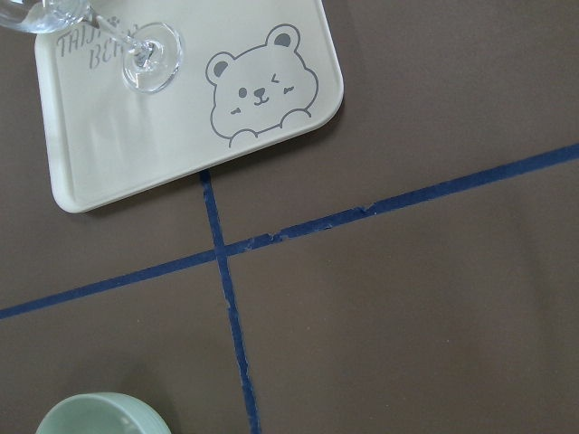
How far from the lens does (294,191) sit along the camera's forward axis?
34.7cm

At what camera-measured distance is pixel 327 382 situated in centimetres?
32.4

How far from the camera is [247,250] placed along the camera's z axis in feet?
1.170

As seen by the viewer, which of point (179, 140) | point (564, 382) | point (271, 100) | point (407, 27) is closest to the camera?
point (564, 382)

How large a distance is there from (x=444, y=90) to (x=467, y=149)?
4.8cm

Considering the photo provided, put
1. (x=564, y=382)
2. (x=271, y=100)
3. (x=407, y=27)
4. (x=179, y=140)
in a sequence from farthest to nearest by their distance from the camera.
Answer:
(x=179, y=140) > (x=271, y=100) > (x=407, y=27) > (x=564, y=382)

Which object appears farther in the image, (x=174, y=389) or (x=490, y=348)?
(x=174, y=389)

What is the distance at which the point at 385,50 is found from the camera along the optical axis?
33.1 centimetres

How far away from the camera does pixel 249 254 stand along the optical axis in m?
0.356

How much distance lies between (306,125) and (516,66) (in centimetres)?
15.9

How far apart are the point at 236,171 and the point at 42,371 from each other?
290 millimetres

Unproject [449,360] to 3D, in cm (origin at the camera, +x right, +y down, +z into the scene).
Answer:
(11.2, 10.2, 29.6)

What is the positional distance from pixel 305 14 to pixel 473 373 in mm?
311

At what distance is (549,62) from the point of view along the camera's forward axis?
290mm

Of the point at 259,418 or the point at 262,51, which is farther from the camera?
the point at 262,51

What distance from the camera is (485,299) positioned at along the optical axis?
0.956 feet

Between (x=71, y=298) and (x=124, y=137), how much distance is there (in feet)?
0.557

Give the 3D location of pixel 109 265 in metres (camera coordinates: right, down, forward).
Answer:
(-0.176, 0.048, 0.406)

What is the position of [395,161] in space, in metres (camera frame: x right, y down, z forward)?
(0.081, -0.042, 0.321)

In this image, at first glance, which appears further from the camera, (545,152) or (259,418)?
(259,418)

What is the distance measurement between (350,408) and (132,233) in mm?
249

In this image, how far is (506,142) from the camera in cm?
29.6

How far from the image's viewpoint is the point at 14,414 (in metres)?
0.431
